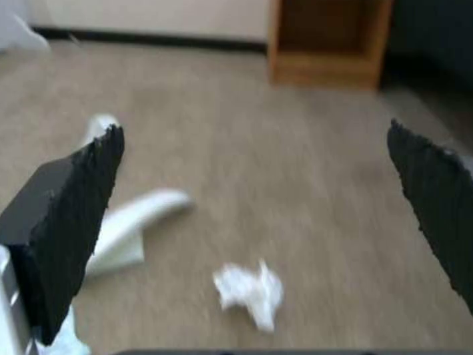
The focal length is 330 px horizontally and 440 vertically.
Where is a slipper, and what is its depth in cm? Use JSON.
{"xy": [133, 223], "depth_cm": 56.9}
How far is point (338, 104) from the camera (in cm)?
111.7
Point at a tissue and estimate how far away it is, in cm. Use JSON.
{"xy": [251, 291], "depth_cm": 50.8}
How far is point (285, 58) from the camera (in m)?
1.23
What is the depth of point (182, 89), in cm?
117.2
